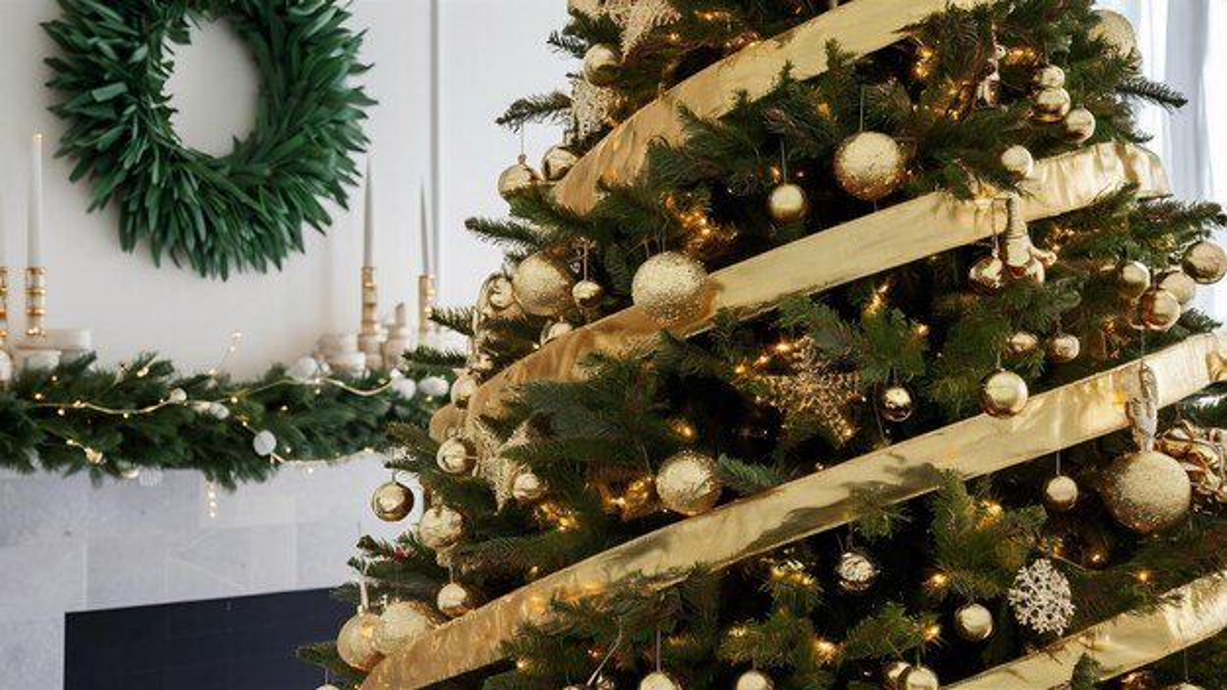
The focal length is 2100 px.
Before I do anything, I need to know how wide the gold bauble at 1147,491 is. (in m) -> 0.10 m
Tell me the width of the snowflake ornament at 1041,598 in the real world. (in m) -> 0.07 m
What's the depth of the gold bauble at 1147,491 in this frame? (in m) -> 2.42 m
How much distance lies between the snowflake ornament at 1041,598 and the gold bauble at 1147,491, point to point? (in m) -> 0.19 m
